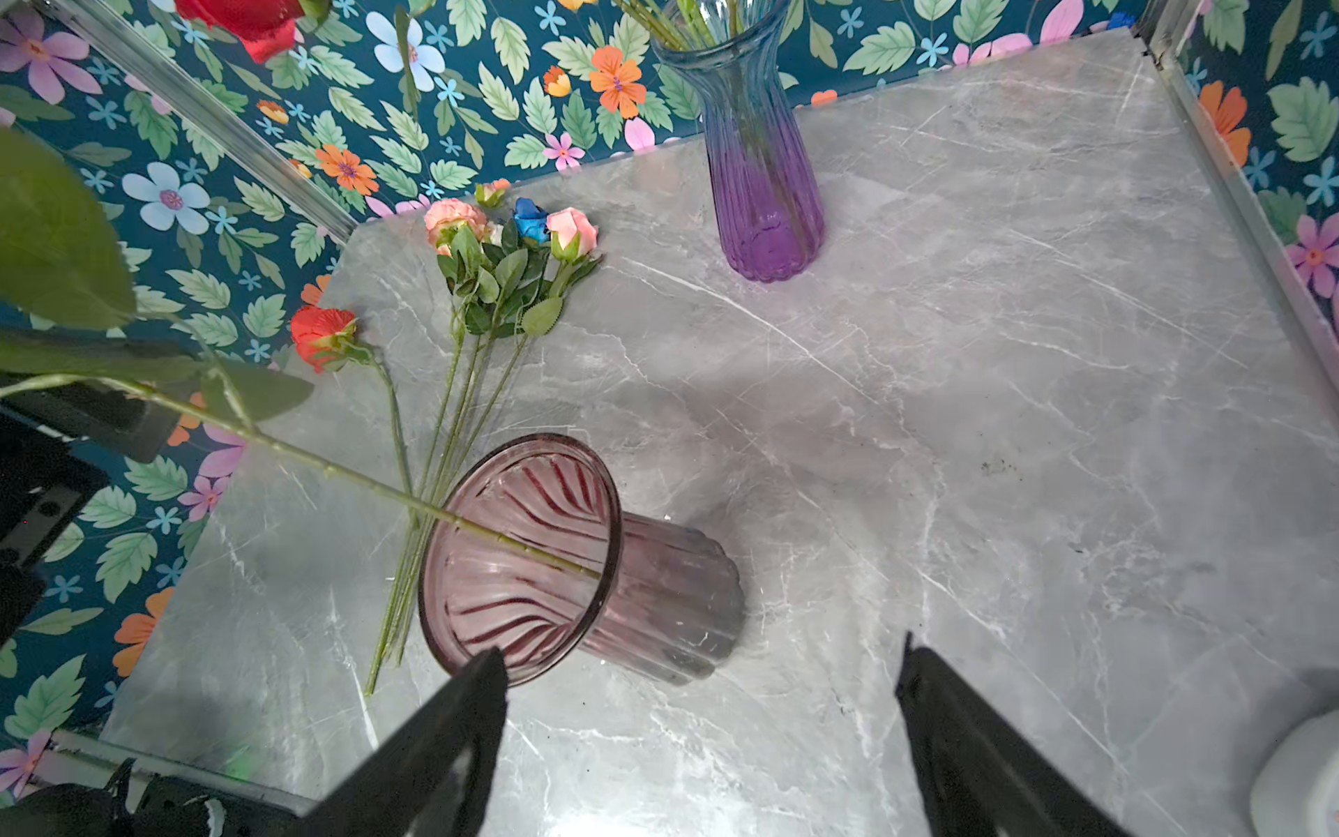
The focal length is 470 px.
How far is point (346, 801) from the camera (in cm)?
6.3
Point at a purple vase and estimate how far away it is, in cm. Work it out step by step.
Position in the image: (764, 190)
Edge pixels: (726, 40), (803, 267)
Size in pixels = √((803 - 726)² + (267 - 40)²) = 240 px
Physical size ≈ 20.5 cm
Distance = focal length · physical size / size in pixels = 470 · 20.5 / 240 = 40.1 cm
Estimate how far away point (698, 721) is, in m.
0.337
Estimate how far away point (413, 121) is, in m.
0.682
